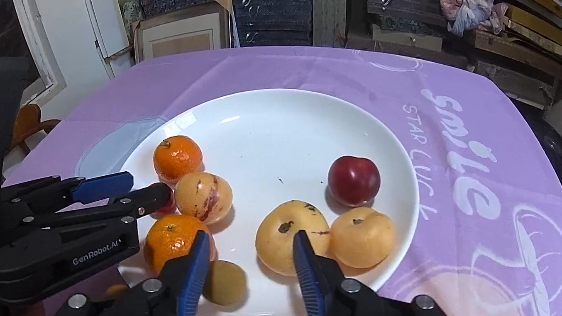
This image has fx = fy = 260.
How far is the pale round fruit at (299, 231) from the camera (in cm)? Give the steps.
Real size ≈ 4.6 cm
Opposite edges: (260, 258), (323, 216)
Size in the image = √((323 - 260)² + (258 - 216)²) = 76 px
Depth = focal length · real size / size in the image = 260 · 4.6 / 76 = 15.7 cm
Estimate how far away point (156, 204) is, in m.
0.17
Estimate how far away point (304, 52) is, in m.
0.48
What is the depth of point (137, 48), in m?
1.30
